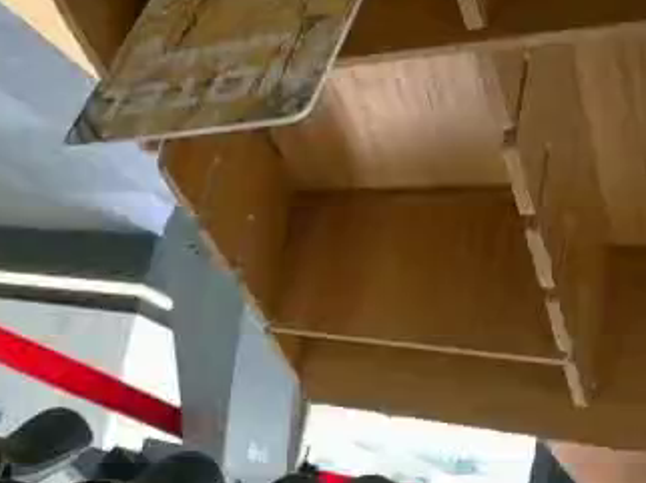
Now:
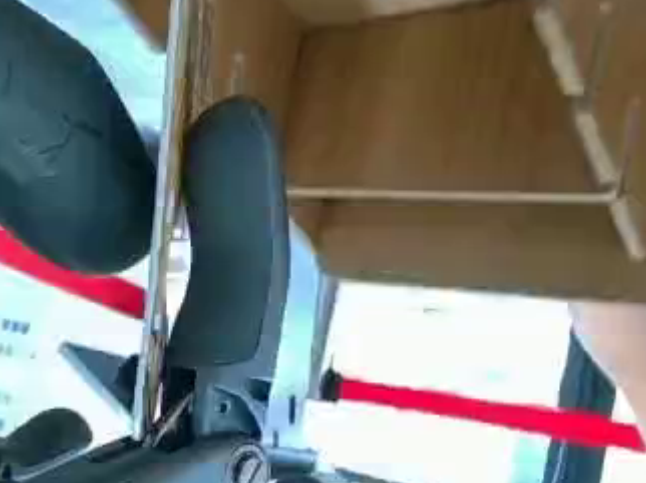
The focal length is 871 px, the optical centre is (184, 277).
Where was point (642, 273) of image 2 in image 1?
[584, 418]
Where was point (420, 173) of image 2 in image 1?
[404, 330]
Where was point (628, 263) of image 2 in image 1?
[573, 409]
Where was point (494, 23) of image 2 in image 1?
[463, 208]
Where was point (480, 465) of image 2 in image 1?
out of view
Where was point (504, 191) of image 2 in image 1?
[474, 350]
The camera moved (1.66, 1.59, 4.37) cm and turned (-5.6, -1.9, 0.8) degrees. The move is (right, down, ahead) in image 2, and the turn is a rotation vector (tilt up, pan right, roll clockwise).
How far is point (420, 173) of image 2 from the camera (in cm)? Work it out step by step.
Match in image 1: (404, 330)
Lens distortion: small
Corrected for the turn = (404, 330) rotated by (5.6, 1.9, -0.8) degrees = (435, 242)
Shift in y = 242 − 173 = 69 px
Pixels from centre = 242 − 277 = -35 px
Depth = (focal length × move down − pixels from centre × move ahead) / shift = (871 × 1.59 − (-35) × 4.37) / 69 = (1384.89 − (-152.95)) / 69 = 1537.84 / 69 = 22.3 cm
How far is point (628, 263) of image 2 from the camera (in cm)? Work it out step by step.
Match in image 1: (573, 409)
Lens distortion: small
Corrected for the turn = (573, 409) rotated by (5.6, 1.9, -0.8) degrees = (605, 319)
Shift in y = 319 − 263 = 56 px
Pixels from centre = 319 − 277 = 42 px
Depth = (focal length × move down − pixels from centre × move ahead) / shift = (871 × 1.59 − 42 × 4.37) / 56 = (1384.89 − 183.54) / 56 = 1201.35 / 56 = 21.5 cm
